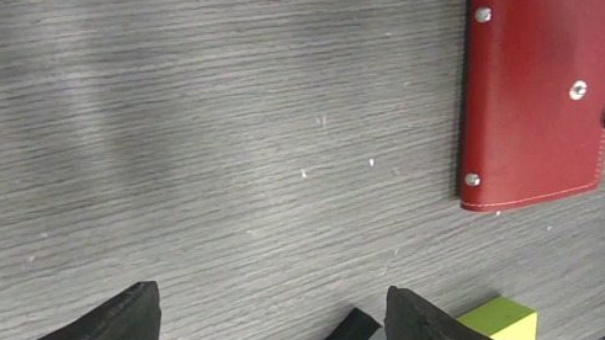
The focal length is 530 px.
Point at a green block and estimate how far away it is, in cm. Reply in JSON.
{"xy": [503, 319], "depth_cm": 29.0}
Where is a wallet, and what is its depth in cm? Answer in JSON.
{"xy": [546, 15], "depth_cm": 23.2}
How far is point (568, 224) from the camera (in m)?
0.323
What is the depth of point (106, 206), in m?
0.187
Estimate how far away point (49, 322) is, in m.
0.190
